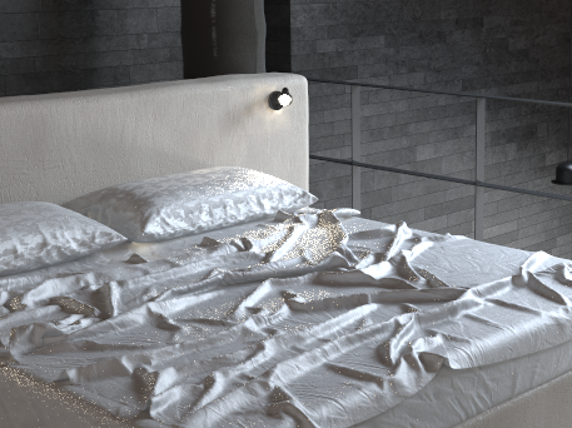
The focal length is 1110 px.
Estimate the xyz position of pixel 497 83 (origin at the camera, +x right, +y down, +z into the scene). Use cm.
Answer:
(158, -98, 816)

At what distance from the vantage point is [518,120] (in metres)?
8.41

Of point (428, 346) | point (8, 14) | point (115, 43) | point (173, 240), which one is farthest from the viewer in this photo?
point (115, 43)

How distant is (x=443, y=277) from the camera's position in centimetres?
346

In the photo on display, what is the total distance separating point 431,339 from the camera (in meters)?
2.85

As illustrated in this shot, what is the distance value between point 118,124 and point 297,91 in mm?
938

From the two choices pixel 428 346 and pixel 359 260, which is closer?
pixel 428 346

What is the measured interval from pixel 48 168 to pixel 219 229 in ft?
2.18

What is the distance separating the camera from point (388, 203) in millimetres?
7522

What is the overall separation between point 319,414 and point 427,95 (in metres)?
5.39

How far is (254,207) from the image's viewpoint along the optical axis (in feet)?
13.9

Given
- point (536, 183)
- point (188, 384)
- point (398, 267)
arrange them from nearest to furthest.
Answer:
point (188, 384), point (398, 267), point (536, 183)

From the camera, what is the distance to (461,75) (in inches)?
309

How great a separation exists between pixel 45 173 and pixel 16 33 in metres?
1.74

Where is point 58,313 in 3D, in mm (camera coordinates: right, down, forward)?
(-634, 277, 3217)

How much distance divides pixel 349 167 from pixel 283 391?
4735 mm

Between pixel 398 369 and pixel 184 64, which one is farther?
pixel 184 64

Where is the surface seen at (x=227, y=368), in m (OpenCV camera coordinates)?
(-0.14, 0.37, 2.69)

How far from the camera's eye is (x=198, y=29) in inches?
220

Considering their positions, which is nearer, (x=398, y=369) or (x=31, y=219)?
(x=398, y=369)

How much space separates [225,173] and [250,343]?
5.10ft

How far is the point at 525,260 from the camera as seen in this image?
11.5ft

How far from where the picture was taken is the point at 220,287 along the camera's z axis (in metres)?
3.42
